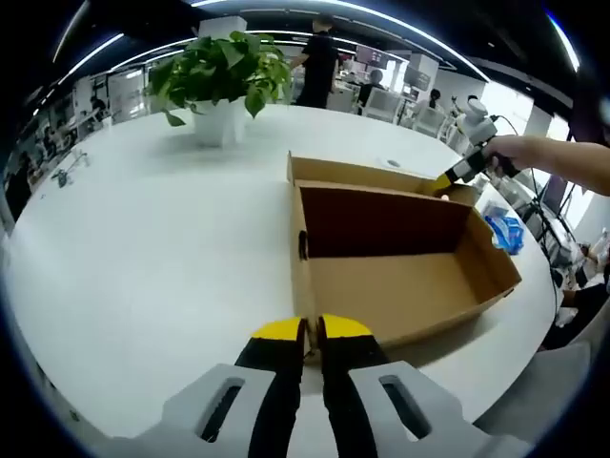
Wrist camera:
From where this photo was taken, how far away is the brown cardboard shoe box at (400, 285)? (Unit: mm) 227 mm
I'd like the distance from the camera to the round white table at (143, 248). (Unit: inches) 8.2 in
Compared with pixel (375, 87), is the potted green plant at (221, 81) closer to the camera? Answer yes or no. yes
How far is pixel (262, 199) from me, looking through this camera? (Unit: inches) 12.5 in
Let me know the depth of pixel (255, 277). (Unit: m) 0.220 m
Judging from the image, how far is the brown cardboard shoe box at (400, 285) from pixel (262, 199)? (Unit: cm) 24.1 cm
